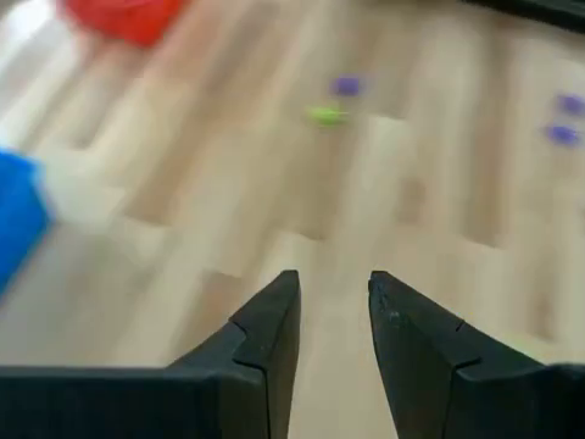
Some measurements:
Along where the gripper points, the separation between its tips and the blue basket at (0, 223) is 137 millimeters.
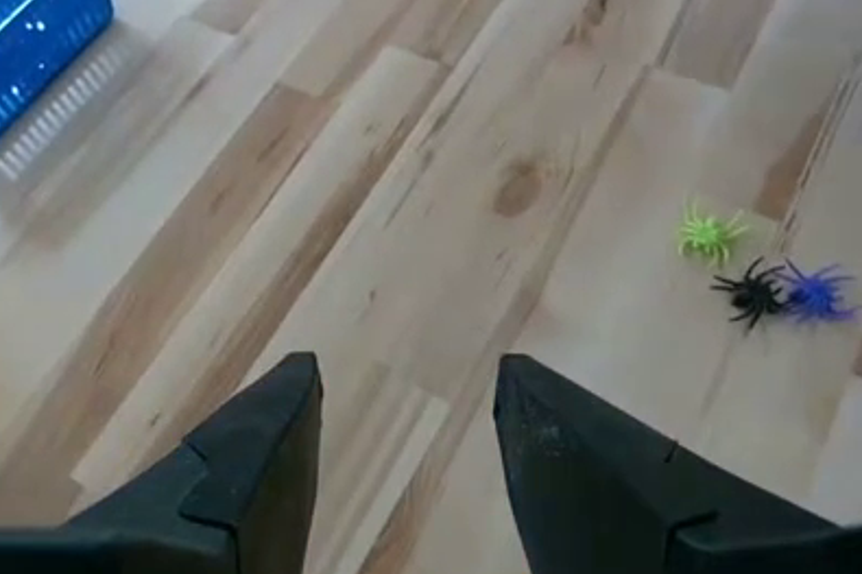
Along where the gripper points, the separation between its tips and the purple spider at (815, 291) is 181 millimeters.
